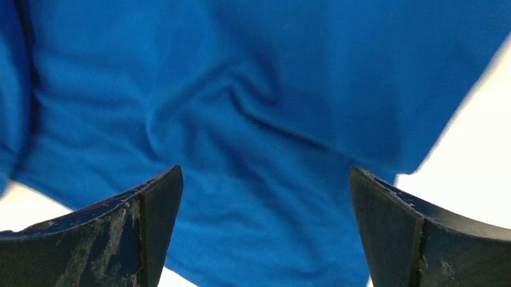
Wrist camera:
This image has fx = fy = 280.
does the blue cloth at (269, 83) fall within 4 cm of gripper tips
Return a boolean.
false

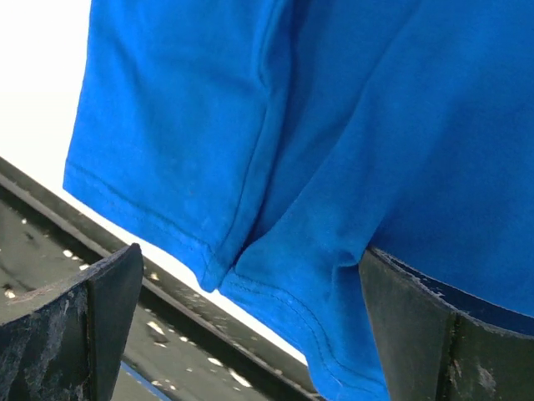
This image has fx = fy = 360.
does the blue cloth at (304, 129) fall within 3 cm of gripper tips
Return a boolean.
false

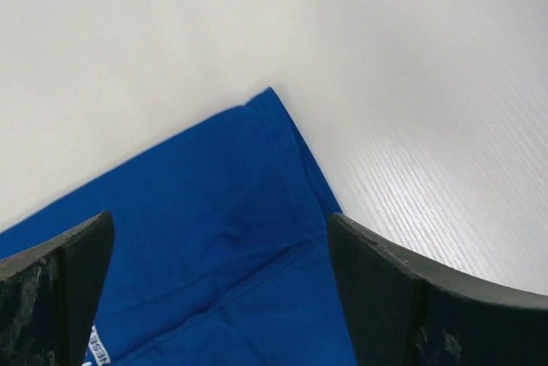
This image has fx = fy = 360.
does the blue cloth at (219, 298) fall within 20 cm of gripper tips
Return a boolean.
true

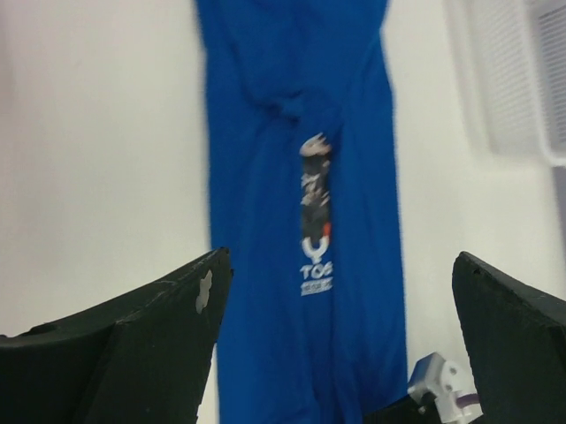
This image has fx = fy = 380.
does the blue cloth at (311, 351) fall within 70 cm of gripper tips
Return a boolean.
true

